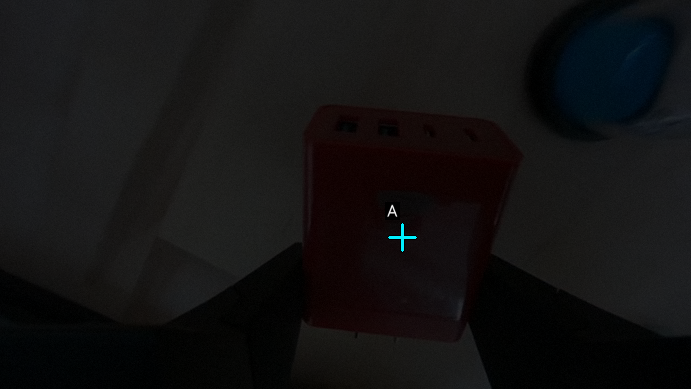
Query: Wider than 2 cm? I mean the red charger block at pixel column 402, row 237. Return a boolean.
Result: true
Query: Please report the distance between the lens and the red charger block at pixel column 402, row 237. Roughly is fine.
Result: about 8 cm
